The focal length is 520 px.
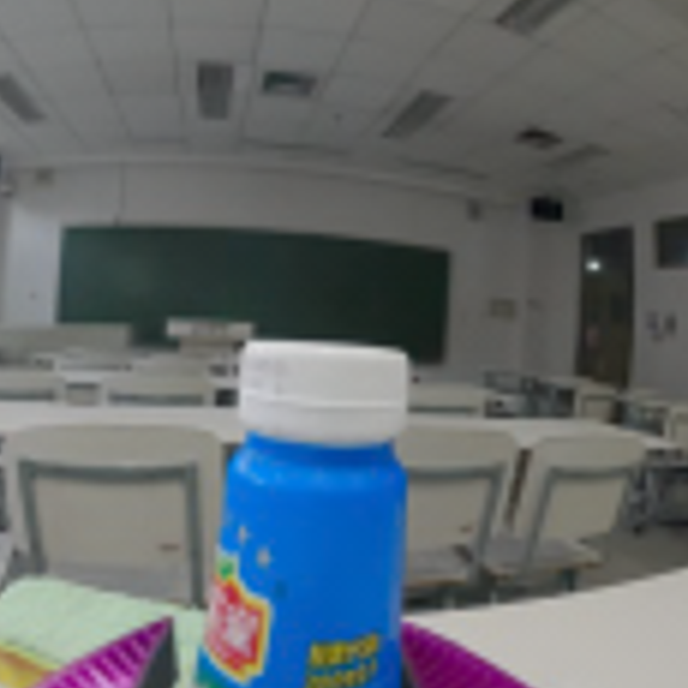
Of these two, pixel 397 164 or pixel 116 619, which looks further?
pixel 397 164

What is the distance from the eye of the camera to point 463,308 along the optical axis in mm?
6766

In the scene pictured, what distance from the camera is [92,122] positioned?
14.434ft

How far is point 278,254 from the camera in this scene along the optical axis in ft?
19.941

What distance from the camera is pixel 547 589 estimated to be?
1855 mm

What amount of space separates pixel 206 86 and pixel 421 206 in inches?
134.36

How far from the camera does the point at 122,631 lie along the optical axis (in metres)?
0.237

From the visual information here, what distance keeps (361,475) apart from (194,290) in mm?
6022

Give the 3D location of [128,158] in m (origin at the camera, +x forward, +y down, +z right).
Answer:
(5.573, -2.289, -2.438)

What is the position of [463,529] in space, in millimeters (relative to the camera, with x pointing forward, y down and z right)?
(1138, 416, 286)

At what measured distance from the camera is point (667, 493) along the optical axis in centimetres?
346.3

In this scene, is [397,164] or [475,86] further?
[397,164]

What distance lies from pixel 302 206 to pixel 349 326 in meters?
1.556

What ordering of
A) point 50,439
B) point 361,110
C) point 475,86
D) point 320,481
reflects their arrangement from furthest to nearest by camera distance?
point 361,110, point 475,86, point 50,439, point 320,481

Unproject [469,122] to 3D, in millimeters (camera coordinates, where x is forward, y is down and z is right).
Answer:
(4555, -2119, 1224)

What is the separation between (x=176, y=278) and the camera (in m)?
5.791

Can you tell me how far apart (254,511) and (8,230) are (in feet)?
21.878

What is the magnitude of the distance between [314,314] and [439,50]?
11.758 feet

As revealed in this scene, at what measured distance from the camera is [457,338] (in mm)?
6757

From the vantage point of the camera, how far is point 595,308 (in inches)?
242.01

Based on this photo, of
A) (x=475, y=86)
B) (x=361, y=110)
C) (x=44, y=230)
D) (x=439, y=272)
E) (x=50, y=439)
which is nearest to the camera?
(x=50, y=439)

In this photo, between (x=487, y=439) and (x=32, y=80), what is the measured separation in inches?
165.28

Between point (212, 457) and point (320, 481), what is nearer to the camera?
point (320, 481)
